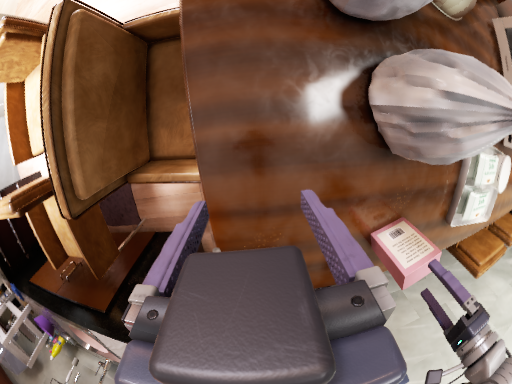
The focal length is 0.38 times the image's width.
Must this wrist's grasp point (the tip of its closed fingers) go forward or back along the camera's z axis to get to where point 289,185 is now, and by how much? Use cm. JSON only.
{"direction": "forward", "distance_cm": 16.1}

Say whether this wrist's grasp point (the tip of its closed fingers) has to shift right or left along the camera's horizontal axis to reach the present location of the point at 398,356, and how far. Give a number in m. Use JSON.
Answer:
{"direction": "right", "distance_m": 0.038}

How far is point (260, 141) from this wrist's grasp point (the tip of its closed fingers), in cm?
16.0

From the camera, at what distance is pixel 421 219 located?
37.0 cm

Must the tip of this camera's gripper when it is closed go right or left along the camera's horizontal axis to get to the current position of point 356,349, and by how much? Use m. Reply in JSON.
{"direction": "right", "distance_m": 0.028}

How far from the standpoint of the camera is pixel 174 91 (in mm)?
520

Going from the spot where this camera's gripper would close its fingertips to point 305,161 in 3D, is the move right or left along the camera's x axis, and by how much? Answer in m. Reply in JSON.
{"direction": "right", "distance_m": 0.083}

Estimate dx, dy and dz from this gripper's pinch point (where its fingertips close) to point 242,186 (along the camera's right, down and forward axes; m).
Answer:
(-0.021, -0.020, 0.161)

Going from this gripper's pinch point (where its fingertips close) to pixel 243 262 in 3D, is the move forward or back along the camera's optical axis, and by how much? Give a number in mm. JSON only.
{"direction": "back", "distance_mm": 124}

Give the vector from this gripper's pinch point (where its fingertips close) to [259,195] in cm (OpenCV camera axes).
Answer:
(0.8, -0.5, 16.7)

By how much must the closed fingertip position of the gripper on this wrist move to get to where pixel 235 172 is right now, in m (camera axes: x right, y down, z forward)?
(-0.032, -0.043, 0.151)

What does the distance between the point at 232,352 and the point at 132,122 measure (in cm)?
59.3

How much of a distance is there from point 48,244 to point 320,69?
4.781 feet

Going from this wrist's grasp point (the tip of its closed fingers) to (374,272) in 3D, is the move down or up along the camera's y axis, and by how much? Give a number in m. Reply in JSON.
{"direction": "down", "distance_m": 0.023}

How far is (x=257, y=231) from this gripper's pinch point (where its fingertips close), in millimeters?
205

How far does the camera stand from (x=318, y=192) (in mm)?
336

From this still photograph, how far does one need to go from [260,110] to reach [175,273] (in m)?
0.259

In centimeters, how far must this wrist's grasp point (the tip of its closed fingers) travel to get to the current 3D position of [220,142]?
16.8

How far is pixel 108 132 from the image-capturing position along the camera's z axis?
35.6 cm

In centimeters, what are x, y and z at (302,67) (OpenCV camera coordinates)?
(7.2, -19.2, 25.6)
